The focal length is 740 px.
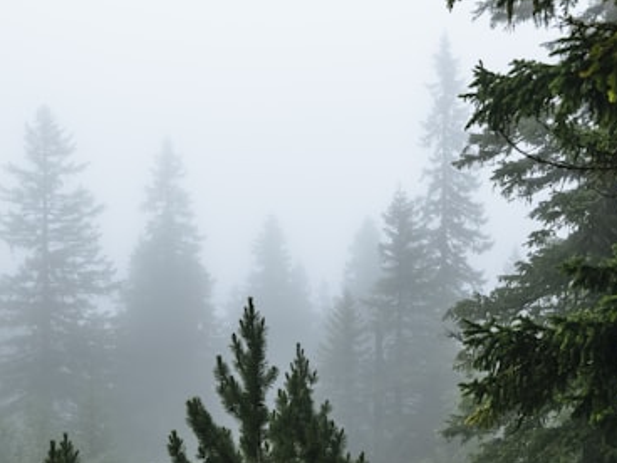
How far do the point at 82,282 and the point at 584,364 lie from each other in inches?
1410

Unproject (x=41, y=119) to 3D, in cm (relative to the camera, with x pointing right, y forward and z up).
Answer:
(-1364, 3928, 598)

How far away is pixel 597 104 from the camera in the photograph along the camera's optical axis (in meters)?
3.58

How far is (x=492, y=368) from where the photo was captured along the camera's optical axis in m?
4.24

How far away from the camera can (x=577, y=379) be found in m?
4.31

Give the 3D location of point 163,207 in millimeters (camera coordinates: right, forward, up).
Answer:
(-8728, 46851, 1763)

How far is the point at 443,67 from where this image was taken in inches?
1615

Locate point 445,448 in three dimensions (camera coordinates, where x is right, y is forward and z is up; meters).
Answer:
(5.80, 31.75, -8.78)

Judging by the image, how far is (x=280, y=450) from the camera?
5.60 metres

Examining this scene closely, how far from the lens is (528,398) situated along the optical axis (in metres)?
4.18

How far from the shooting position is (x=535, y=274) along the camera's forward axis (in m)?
11.5

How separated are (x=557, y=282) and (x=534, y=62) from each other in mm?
8070

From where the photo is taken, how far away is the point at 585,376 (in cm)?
409

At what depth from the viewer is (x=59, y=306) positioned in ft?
120
